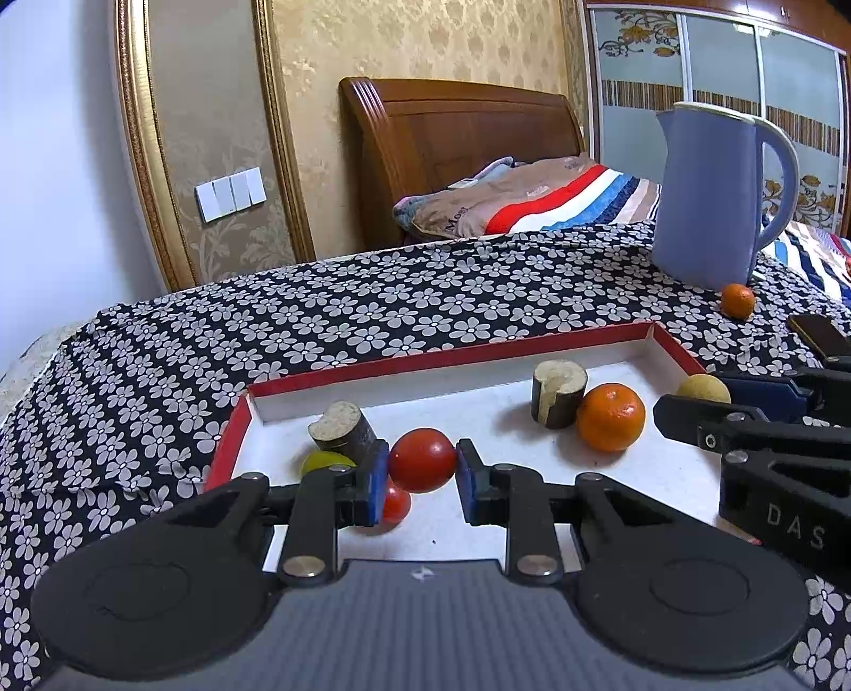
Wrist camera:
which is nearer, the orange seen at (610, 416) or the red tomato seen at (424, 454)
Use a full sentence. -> Between the orange seen at (610, 416) and the red tomato seen at (424, 454), the one more in the foreground is the red tomato.
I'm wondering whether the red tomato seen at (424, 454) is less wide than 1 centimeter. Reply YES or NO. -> NO.
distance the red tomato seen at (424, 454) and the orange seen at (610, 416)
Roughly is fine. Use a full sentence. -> The vector from the red tomato seen at (424, 454) to the orange seen at (610, 416) has a length of 5 inches.
